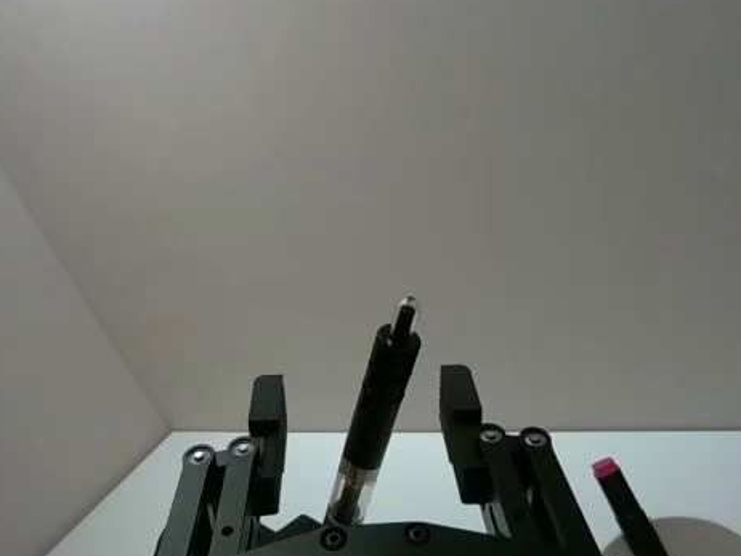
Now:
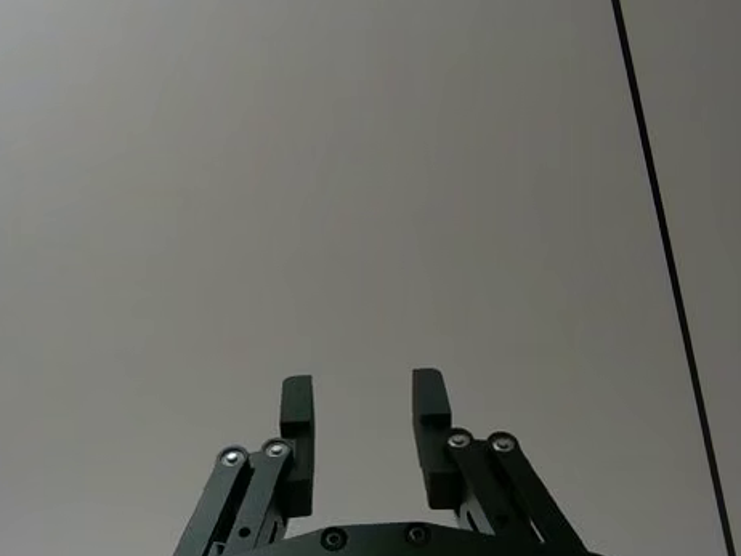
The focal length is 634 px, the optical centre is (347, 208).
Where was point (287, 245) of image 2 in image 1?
[527, 159]
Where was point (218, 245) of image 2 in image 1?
[462, 166]
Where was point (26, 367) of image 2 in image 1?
[310, 279]
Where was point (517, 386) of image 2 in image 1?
out of view
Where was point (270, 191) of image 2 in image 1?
[505, 113]
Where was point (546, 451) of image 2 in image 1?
out of view
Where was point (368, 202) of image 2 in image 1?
[602, 112]
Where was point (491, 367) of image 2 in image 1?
out of view
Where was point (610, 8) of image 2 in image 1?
out of view
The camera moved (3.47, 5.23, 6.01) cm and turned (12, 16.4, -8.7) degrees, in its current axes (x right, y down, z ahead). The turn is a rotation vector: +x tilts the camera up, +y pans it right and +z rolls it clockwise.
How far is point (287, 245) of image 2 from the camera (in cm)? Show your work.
Match in image 1: (527, 159)
Lens distortion: small
With the camera's turn undone = (527, 159) rotated by (-12, -16.4, 8.7) degrees = (337, 306)
Disparity in y = 306 - 245 = 61 px
Pixels from centre = 306 - 208 = 98 px
Depth = (focal length × move down - pixels from centre × move ahead) / disparity = (634 × 5.23 - 98 × 6.01) / 61 = (3315.82 - 588.98) / 61 = 2726.84 / 61 = 44.7 cm
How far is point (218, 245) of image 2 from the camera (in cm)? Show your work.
Match in image 1: (462, 166)
Lens distortion: small
With the camera's turn undone = (462, 166) rotated by (-12, -16.4, 8.7) degrees = (274, 304)
Disparity in y = 304 - 245 = 59 px
Pixels from centre = 304 - 208 = 96 px
Depth = (focal length × move down - pixels from centre × move ahead) / disparity = (634 × 5.23 - 96 × 6.01) / 59 = (3315.82 - 576.96) / 59 = 2738.86 / 59 = 46.4 cm
